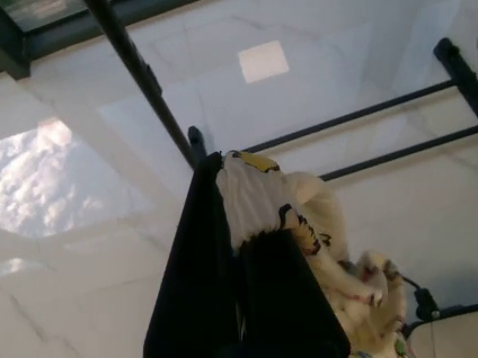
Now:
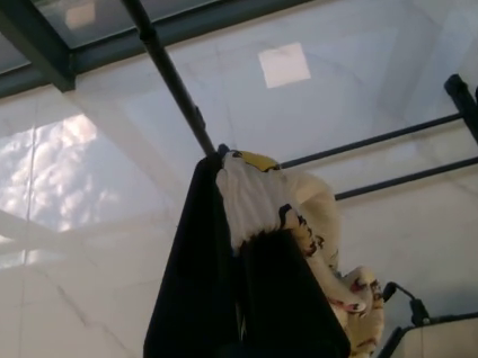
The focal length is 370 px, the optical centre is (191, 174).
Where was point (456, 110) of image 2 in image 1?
[447, 77]
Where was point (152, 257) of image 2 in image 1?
[117, 257]
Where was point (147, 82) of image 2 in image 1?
[107, 66]
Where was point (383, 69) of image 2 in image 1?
[366, 37]
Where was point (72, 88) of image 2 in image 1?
[27, 75]
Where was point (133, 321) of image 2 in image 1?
[96, 332]
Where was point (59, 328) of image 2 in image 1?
[11, 345]
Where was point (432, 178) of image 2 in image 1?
[427, 152]
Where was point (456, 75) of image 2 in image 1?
[445, 39]
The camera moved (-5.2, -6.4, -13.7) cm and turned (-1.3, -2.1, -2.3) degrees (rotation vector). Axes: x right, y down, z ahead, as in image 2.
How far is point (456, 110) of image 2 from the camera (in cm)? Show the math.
Match in image 1: (447, 77)
Lens distortion: small
With the camera's turn undone = (447, 77) rotated by (1.3, 2.1, 2.3) degrees = (473, 76)
Disparity in y = 76 − 110 = -34 px
Pixels from centre = 76 − 174 = -98 px
Depth = (focal length × move down − pixels from centre × move ahead) ÷ disparity = (370 × (-6.4) − (-98) × (-13.7)) ÷ (-34) = (-2368 − 1342.6) ÷ (-34) = -3710.6 ÷ (-34) = 109.1 cm
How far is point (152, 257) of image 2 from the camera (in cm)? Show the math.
Match in image 1: (117, 257)
Lens distortion: small
With the camera's turn undone = (117, 257) rotated by (1.3, 2.1, 2.3) degrees = (128, 245)
Disparity in x = 128 − 152 = -24 px
Pixels from centre = 128 − 191 = -63 px
Depth = (focal length × move right − pixels from centre × move ahead) ÷ disparity = (370 × (-5.2) − (-63) × (-13.7)) ÷ (-24) = (-1924 − 863.1) ÷ (-24) = -2787.1 ÷ (-24) = 116.1 cm
